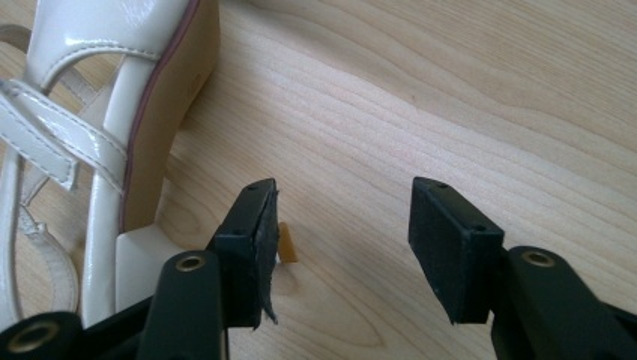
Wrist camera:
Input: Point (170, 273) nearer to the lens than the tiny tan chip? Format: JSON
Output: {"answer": true}
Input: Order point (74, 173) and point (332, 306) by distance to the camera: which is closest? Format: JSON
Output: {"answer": "point (74, 173)"}
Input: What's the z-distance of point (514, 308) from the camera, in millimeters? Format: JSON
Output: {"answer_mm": 63}
